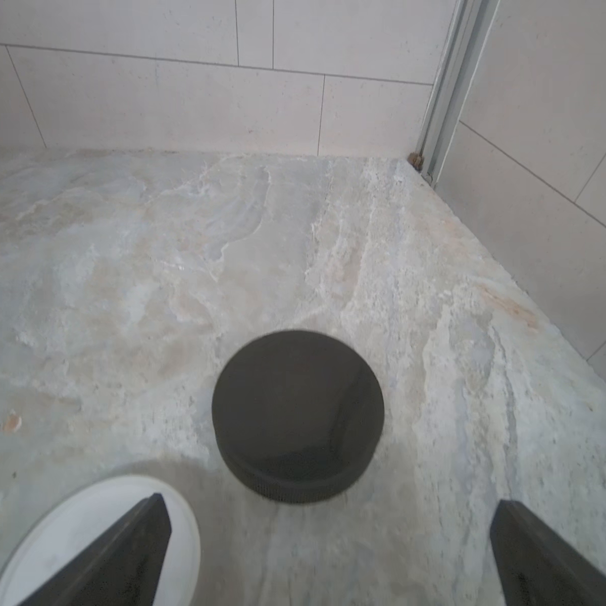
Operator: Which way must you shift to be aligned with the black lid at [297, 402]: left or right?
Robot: Left.
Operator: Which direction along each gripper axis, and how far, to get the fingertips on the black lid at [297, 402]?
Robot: 0.7 in to the left, 0.9 in down, 2.9 in forward.
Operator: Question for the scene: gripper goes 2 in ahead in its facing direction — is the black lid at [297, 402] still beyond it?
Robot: Yes.
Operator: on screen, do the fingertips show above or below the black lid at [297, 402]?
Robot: Below.
